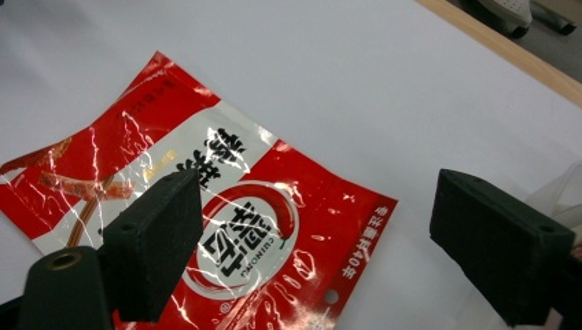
Query: Is it the case that the spot at (494, 202) is closer to the camera than the spot at (368, 91)? (yes/no)
Result: yes
Query: Is it the case that the spot at (277, 297) is closer to the camera than the spot at (444, 79)? (yes/no)
Result: yes
Query: Is it the case that the spot at (18, 246) is closer to the camera than the spot at (460, 153)? (yes/no)
Result: yes
Query: the depth at the spot at (564, 57)? Measure in inches. Just the number.
Result: 57.7
Query: Now find how far the spot at (460, 153) is from the spot at (277, 297). Measure in inches. Just the number.
Result: 7.9
